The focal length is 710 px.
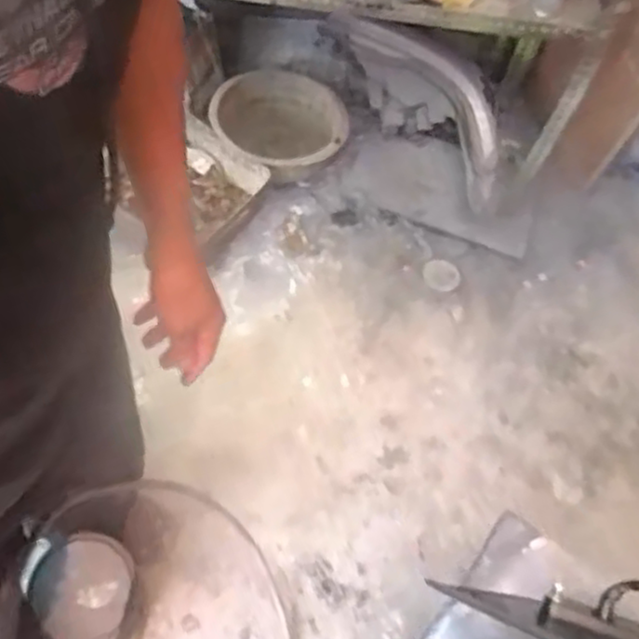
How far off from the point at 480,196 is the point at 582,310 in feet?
1.033

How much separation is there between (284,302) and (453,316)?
1.173 ft

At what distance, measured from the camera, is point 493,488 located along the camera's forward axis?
138.0cm

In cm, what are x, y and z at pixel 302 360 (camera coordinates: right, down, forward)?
(-3.6, 7.9, 144.5)

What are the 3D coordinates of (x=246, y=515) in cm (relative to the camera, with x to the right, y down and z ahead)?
(-13.2, 34.5, 130.5)

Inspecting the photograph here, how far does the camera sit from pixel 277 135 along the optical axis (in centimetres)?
165.2

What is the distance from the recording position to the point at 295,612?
4.103ft

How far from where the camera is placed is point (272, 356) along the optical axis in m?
1.440

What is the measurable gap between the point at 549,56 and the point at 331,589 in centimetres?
128.7

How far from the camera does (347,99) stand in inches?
65.98

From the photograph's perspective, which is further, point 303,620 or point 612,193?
point 612,193

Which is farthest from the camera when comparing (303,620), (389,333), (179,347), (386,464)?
(389,333)

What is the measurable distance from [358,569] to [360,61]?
1028 millimetres

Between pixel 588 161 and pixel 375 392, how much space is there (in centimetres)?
68.4

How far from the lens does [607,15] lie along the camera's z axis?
1.186m

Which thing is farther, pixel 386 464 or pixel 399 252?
pixel 399 252

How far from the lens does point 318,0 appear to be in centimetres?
121.6

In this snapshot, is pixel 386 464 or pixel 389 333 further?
pixel 389 333

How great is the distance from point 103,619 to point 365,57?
119.5cm

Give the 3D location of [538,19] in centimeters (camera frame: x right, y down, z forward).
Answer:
(36.8, -51.0, 121.2)

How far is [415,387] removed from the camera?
4.835 feet

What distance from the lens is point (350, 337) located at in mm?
1493

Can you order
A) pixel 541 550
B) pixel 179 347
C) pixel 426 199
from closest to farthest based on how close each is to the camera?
pixel 179 347, pixel 541 550, pixel 426 199
